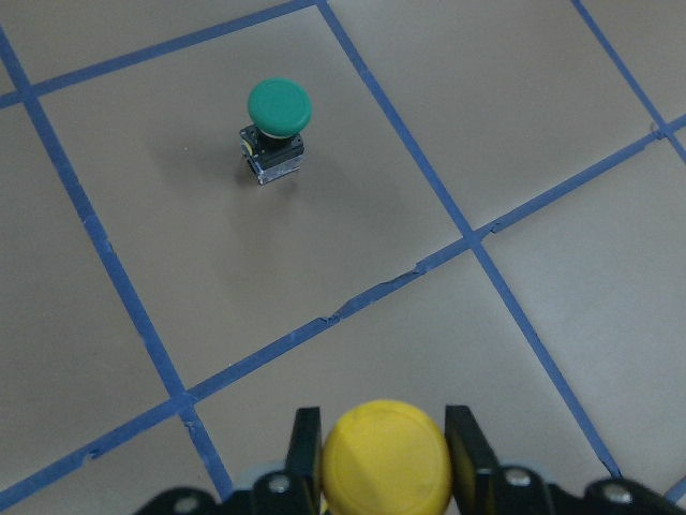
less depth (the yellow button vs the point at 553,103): yellow button
